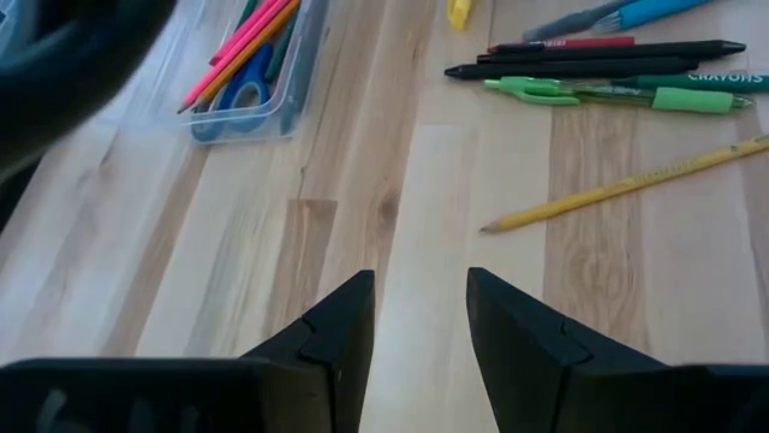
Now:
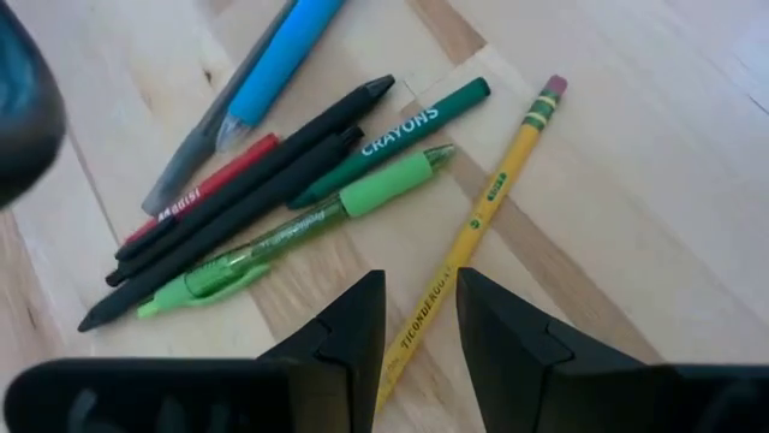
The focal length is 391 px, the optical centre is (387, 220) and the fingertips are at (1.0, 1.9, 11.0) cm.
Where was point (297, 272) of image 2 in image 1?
[589, 116]
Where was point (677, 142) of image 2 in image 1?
out of view
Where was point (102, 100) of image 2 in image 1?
out of view
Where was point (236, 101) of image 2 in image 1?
[627, 8]
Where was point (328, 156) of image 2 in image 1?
[664, 67]
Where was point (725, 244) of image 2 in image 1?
out of view
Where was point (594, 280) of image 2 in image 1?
out of view
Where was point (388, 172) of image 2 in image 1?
[700, 94]
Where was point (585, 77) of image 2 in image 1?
out of view
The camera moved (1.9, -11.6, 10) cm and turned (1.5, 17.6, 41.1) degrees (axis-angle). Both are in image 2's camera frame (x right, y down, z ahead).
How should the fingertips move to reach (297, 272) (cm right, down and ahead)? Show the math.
In image 1: (589, 116)
Lens distortion: small
Without the rotation = (589, 116) rotated by (-1.5, -17.6, -41.1) degrees = (360, 74)
Disparity in y = 74 − 272 = -198 px
Pixels from centre = 74 − 220 = -146 px
Depth = (focal length × move down − pixels from centre × move ahead) ÷ disparity = (391 × (-11.6) − (-146) × 10) ÷ (-198) = (-4535.6 − (-1460)) ÷ (-198) = -3075.6 ÷ (-198) = 15.5 cm
Right of the camera = (x − centre x) × depth ÷ focal length = (297 − 387) × 15.5 ÷ 391 = -3.6 cm
Down from the camera = (y − centre y) × depth ÷ focal length = (272 − 220) × 15.5 ÷ 391 = 2.1 cm
Offset = (right, down, depth) − fingertips = (-3.6, 2.1, 15.5) − (1.0, 1.9, 11.0) = (-4.6, 0.2, 4.5) cm
Between the fingers? no
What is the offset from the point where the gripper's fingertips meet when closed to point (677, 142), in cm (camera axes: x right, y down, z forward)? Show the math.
In image 1: out of view, so can't triangulate
Estimated depth ≈ 12.9 cm
Right of the camera = (x − centre x) × depth ÷ focal length = (677 − 387) × 12.9 ÷ 391 = 9.6 cm
Down from the camera = (y − centre y) × depth ÷ focal length = (142 − 220) × 12.9 ÷ 391 = -2.6 cm
Offset = (right, down, depth) − fingertips = (9.6, -2.6, 12.9) − (1.0, 1.9, 11.0) = (8.6, -4.5, 1.9) cm
Between the fingers? no
